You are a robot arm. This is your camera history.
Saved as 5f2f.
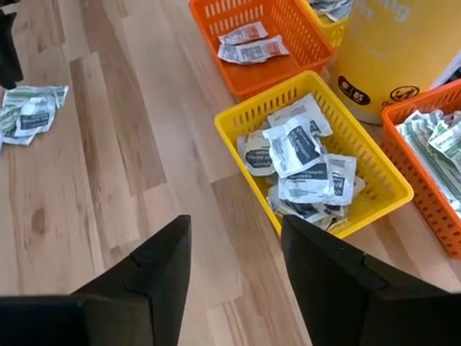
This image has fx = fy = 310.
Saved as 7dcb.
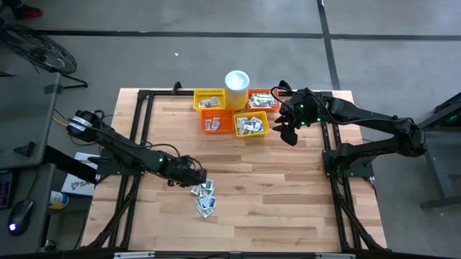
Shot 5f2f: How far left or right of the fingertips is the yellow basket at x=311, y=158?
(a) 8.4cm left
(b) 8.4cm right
(b) 8.4cm right
